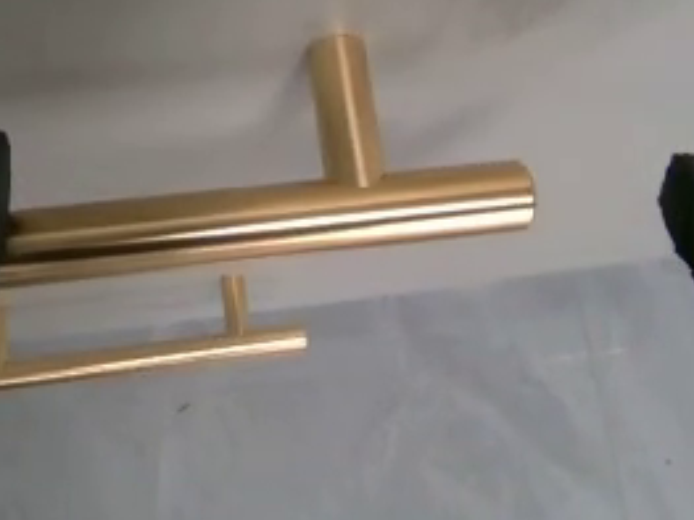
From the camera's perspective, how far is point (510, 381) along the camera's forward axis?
55.8cm

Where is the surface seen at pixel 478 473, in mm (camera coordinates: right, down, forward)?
(79, 130, 547)

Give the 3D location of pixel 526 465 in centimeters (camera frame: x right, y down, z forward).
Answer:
(10.9, 12.6, 55.4)

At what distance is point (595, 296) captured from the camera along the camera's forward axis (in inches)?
22.83

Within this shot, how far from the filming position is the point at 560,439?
22.07 inches

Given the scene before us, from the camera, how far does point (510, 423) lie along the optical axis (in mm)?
554

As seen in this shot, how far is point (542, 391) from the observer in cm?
56.2

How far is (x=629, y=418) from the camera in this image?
22.54 inches

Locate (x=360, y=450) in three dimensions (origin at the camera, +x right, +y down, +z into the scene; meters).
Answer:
(0.006, 0.114, 0.533)

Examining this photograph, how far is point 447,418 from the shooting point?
546mm

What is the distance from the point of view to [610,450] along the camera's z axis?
56.7cm

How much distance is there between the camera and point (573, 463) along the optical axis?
561mm
